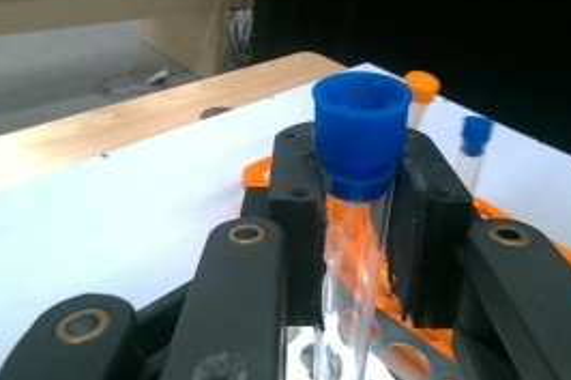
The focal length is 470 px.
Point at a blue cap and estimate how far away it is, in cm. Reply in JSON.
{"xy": [361, 97], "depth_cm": 9.0}
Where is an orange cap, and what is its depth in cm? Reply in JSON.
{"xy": [421, 80], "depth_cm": 28.4}
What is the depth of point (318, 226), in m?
0.079
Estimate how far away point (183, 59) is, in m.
2.044
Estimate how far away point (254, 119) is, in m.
0.475
